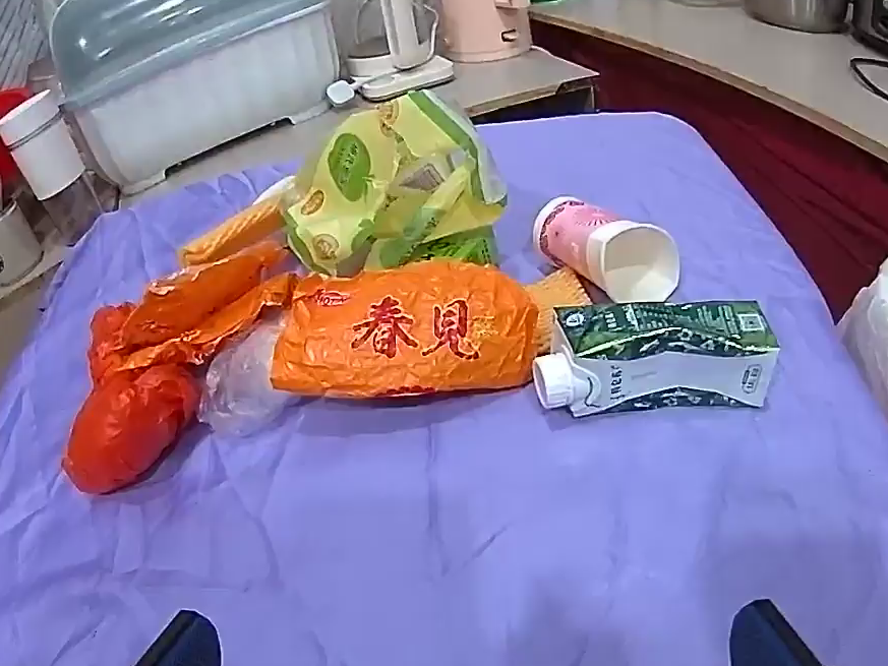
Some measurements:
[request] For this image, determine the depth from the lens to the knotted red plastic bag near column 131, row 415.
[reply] The depth of the knotted red plastic bag near column 131, row 415 is 12.6 in.
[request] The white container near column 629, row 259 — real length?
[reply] The estimate for the length of the white container near column 629, row 259 is 4.1 in.
